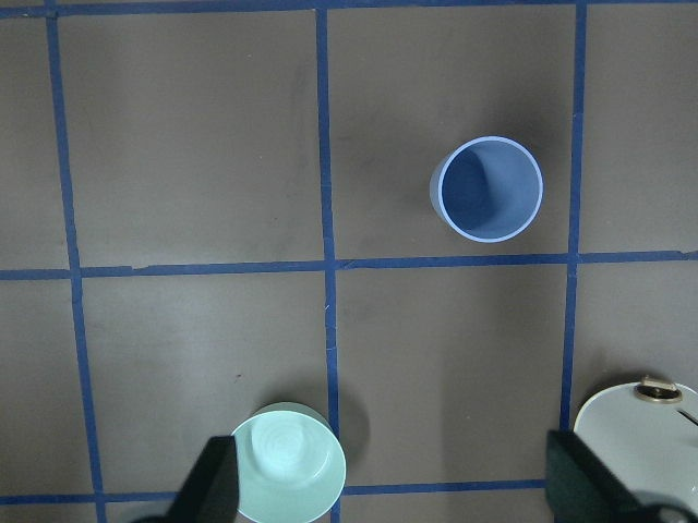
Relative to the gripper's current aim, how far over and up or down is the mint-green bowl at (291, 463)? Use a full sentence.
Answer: Aiming the tool tip at the mint-green bowl without moving forward requires 0.074 metres left and 0.189 metres down.
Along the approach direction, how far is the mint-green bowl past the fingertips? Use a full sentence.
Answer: Along the gripper's pointing direction, the mint-green bowl lies ahead of the fingertips by 0.341 metres.
